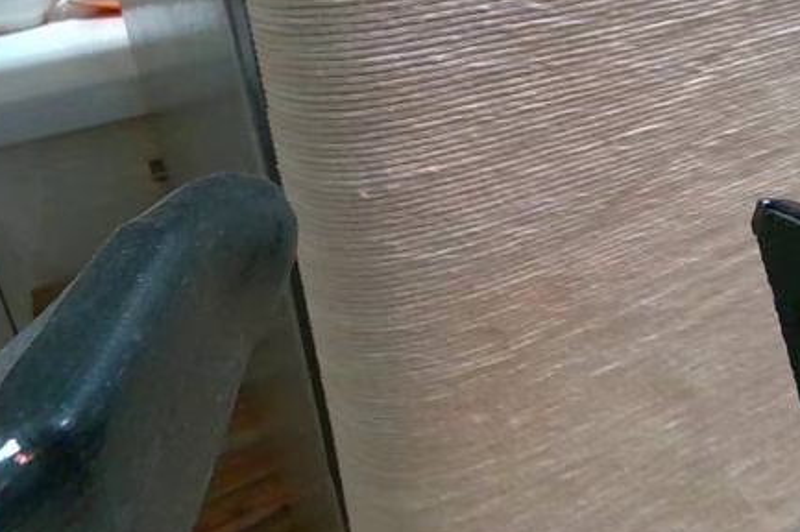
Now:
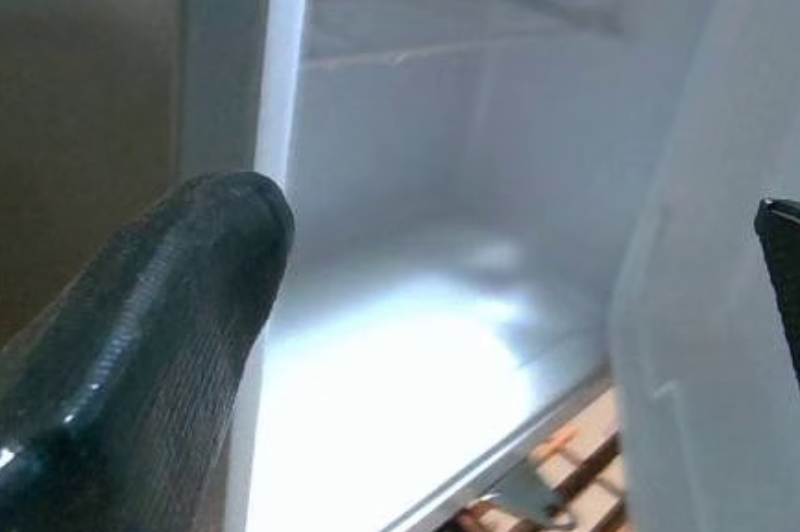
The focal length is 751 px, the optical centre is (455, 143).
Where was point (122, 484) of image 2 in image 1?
on the gripper
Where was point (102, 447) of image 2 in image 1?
on the gripper
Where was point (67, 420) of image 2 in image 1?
on the gripper
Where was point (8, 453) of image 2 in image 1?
on the gripper
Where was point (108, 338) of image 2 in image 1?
on the gripper
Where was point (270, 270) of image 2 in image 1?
on the gripper
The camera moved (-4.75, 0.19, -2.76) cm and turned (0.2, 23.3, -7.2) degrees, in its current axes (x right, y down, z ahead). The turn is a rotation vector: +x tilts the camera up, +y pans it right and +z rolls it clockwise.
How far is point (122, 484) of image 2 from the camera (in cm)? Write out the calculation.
Same point in image 1: it moves with the camera, so can't triangulate
Depth ≈ 6.1 cm
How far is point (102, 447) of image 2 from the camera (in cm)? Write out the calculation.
Same point in image 1: it moves with the camera, so can't triangulate
Depth ≈ 5.8 cm
